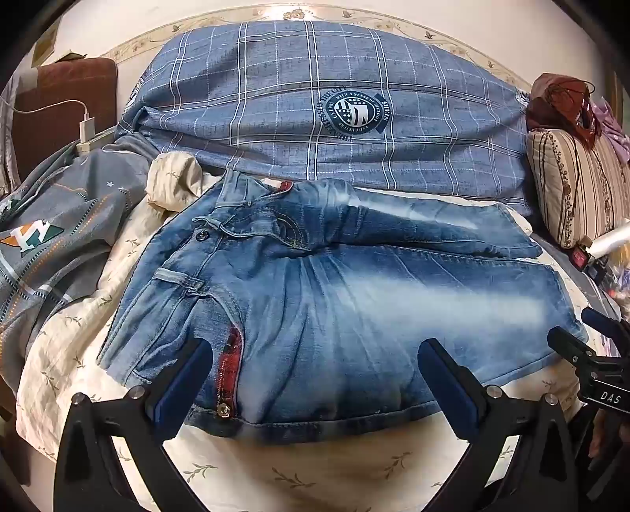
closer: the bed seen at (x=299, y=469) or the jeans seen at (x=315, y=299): bed
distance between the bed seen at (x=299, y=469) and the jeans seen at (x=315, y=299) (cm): 13.4
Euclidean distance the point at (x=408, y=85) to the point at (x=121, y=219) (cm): 61.9
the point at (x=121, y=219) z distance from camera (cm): 24.9
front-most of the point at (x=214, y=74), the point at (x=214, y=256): point at (x=214, y=256)
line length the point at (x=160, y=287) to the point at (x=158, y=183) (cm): 23.2
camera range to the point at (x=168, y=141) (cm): 39.1
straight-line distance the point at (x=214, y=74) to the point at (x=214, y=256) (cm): 46.2
